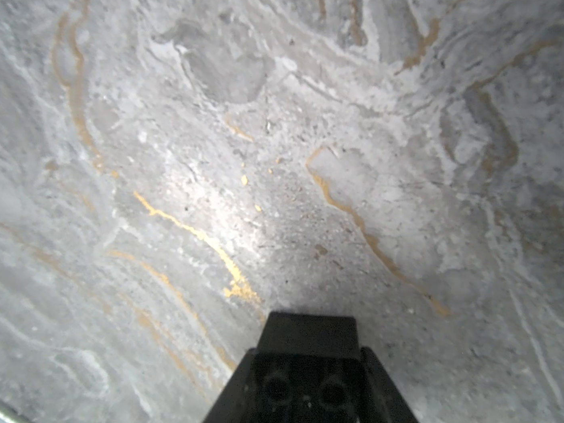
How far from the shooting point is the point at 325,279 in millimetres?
91

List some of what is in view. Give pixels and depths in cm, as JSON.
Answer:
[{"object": "marble table", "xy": [230, 163], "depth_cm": 8.9}, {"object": "black lego brick", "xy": [306, 338], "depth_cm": 8.6}]

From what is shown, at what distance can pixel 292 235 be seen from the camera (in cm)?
9.0

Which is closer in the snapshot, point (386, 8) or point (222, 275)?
point (386, 8)

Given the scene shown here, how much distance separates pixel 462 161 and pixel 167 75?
0.09 metres

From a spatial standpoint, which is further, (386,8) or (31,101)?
(31,101)

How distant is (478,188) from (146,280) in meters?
0.12

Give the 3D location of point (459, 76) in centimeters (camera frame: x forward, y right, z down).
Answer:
(7.1, 5.1, -3.6)

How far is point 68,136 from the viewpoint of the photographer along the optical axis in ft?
0.32

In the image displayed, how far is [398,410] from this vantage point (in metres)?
0.06

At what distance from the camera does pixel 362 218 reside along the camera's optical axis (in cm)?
8.4

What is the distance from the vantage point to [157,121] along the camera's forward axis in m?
0.09

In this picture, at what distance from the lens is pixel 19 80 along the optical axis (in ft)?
0.32

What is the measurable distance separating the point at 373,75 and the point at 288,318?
78 mm

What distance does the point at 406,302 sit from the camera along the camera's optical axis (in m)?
0.09

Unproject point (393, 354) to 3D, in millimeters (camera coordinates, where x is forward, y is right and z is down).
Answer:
(92, 40, 47)

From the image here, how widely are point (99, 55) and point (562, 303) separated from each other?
0.16 meters

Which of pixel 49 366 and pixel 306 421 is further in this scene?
pixel 49 366
